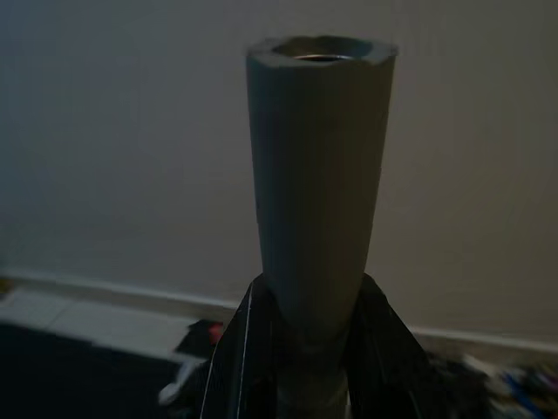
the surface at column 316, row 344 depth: 0.078 m
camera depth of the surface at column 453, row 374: 0.821 m
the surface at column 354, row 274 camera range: 0.070 m
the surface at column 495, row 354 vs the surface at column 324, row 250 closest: the surface at column 324, row 250
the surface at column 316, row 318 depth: 0.073 m
